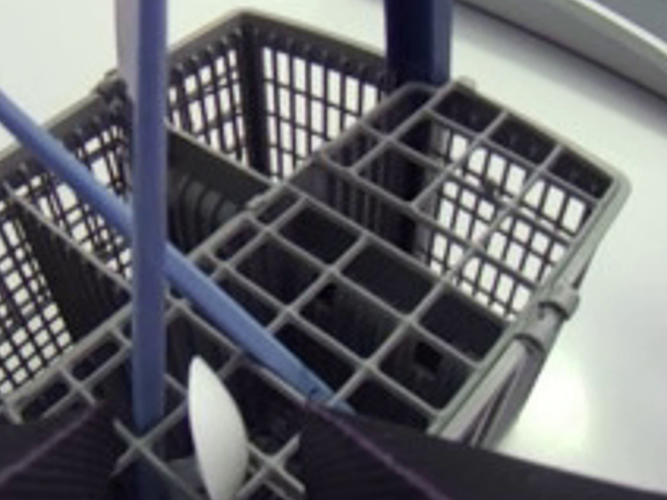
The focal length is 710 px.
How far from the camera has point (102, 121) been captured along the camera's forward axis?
8.34 inches

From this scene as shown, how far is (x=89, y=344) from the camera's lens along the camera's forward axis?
146mm

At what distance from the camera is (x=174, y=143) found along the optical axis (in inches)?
8.46

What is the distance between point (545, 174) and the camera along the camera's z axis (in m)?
0.18

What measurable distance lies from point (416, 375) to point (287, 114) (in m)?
0.14

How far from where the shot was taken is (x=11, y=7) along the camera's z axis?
49.1 centimetres

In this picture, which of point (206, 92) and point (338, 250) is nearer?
point (338, 250)

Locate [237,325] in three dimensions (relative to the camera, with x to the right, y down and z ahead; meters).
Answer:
(-0.018, 0.014, 0.134)

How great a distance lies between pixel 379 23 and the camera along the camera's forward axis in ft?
1.51

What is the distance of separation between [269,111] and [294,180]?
0.308 ft

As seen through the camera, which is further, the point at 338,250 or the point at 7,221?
the point at 7,221

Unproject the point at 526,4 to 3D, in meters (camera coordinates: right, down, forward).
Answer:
(0.131, -0.157, 0.435)

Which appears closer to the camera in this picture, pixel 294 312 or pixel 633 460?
pixel 294 312

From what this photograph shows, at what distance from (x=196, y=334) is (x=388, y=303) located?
0.05 m

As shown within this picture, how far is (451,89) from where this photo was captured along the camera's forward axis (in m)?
0.21

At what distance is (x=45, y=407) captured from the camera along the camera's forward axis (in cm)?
13.9

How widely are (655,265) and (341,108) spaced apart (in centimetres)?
18.2
